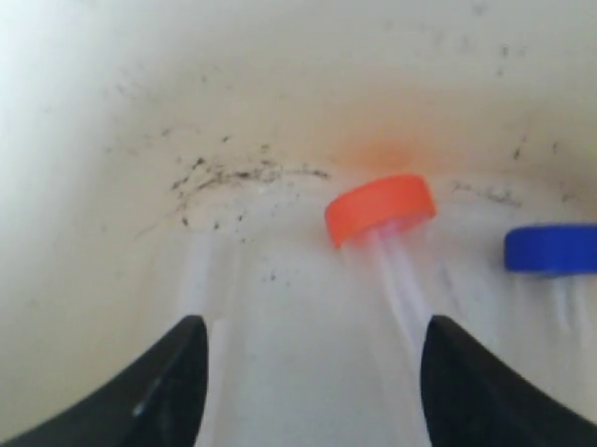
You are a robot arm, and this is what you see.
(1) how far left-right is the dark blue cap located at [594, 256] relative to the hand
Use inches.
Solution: Right 3in
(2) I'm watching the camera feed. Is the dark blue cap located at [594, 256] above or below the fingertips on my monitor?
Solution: Above
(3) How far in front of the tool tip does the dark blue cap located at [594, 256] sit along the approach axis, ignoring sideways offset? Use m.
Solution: 0.03m
